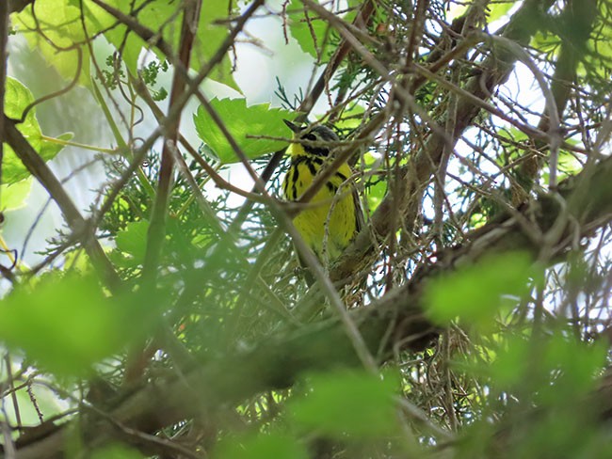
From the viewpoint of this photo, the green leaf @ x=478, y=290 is 51.4 cm away.
